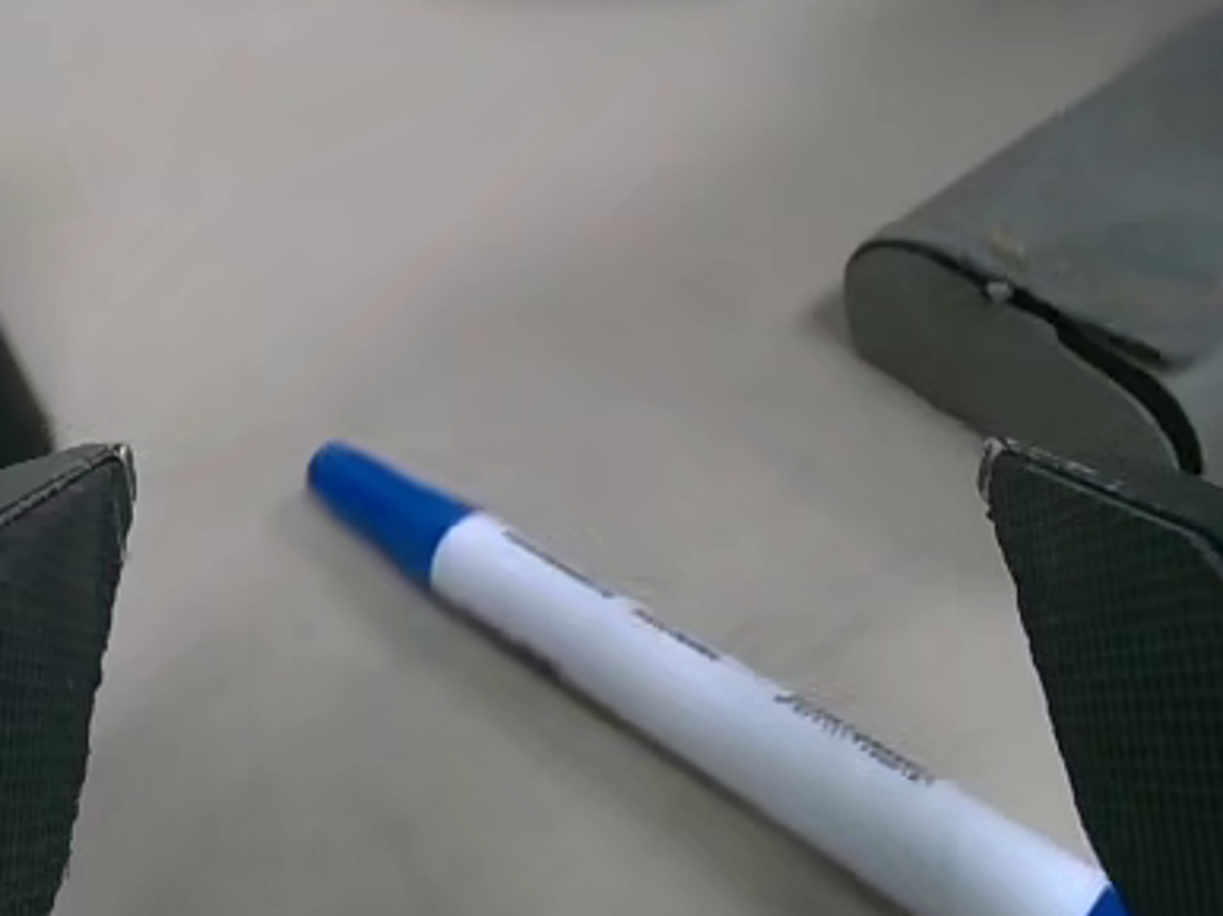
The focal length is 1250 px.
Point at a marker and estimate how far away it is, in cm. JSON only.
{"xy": [980, 879], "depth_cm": 11.1}
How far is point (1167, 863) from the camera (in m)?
0.077
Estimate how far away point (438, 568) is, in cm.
15.4
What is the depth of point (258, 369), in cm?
20.7
